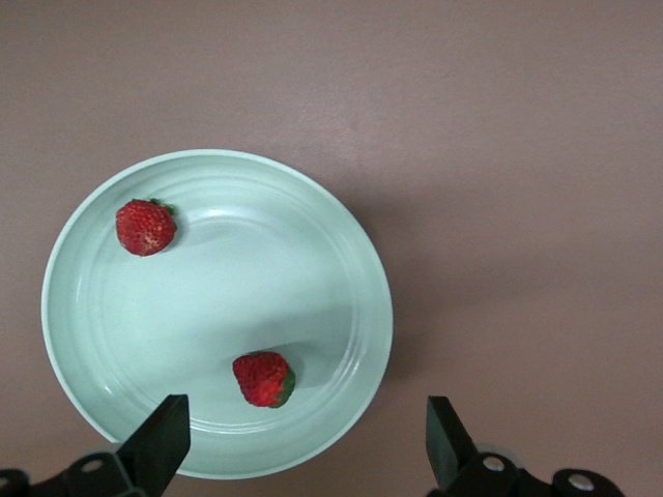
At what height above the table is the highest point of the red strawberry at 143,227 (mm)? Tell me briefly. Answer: Its top is 30 mm up.
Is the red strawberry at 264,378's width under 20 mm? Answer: No
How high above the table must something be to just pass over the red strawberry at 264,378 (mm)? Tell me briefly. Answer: Its top is 29 mm up.
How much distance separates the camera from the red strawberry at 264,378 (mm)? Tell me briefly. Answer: Depth: 232 mm.
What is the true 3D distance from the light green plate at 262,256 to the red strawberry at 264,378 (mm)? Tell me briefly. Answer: Straight line: 71 mm.
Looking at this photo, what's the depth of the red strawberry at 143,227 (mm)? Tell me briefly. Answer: About 213 mm.
